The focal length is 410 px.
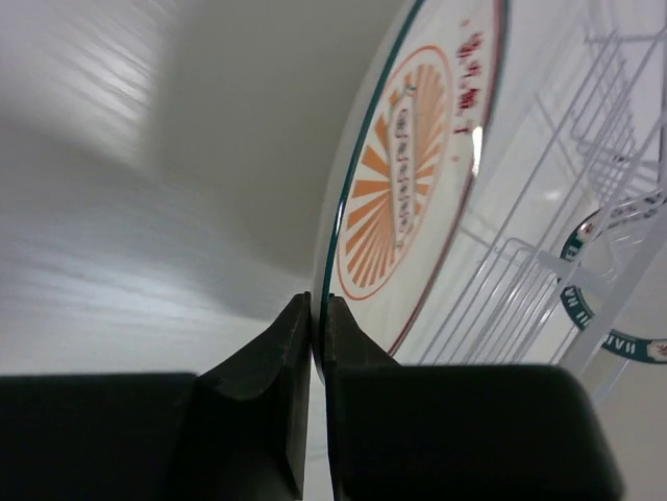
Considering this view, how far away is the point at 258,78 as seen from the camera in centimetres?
15.3

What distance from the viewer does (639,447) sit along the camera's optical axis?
891 mm

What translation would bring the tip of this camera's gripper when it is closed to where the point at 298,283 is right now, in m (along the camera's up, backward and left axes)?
(0.001, -0.067, 0.014)

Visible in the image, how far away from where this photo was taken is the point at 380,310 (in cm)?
23.3

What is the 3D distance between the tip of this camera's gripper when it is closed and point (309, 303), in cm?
1.9

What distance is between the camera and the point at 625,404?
3.063 ft

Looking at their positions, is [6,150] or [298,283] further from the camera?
[298,283]

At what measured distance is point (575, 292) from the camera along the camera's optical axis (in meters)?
0.47

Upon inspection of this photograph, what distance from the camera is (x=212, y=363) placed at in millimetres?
202

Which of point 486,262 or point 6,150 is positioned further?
point 486,262

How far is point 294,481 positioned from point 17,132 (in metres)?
0.12

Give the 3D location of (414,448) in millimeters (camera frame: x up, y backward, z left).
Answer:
(-15, -30, -6)

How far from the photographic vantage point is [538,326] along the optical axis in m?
0.59

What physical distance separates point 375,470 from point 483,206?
12.30 inches

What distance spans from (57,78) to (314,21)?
91mm

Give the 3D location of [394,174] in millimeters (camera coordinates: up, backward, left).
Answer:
(34, -185, -26)

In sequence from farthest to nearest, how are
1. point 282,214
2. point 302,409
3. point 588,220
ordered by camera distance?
1. point 588,220
2. point 282,214
3. point 302,409

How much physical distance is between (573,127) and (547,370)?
0.40 meters

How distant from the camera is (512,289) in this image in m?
0.45

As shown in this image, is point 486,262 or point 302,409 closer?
point 302,409

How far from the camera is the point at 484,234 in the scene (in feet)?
1.11

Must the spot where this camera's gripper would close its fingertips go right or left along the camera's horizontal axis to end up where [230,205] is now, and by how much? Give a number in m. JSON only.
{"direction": "left", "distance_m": 0.037}

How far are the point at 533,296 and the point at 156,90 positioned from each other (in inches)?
19.45

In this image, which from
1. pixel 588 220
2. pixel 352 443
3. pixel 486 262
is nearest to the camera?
pixel 352 443

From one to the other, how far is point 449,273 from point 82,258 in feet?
0.86

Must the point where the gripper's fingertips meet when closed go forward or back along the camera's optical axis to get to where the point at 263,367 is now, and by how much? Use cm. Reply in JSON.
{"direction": "back", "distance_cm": 7.0}

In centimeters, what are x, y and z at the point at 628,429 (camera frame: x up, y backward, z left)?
(-40.2, -91.1, -65.7)
